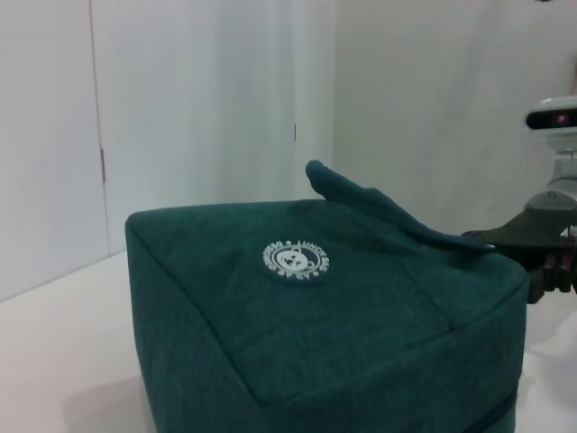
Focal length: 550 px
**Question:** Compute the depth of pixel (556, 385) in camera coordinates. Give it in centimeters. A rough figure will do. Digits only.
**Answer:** 46

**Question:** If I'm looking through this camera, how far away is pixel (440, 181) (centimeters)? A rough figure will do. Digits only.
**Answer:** 148

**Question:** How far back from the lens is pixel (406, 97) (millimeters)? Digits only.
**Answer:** 1461

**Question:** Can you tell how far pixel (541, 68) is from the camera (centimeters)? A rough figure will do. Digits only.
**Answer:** 139

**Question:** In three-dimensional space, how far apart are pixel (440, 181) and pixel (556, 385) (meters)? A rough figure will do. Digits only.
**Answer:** 1.07

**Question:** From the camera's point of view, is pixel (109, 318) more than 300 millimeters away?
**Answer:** yes

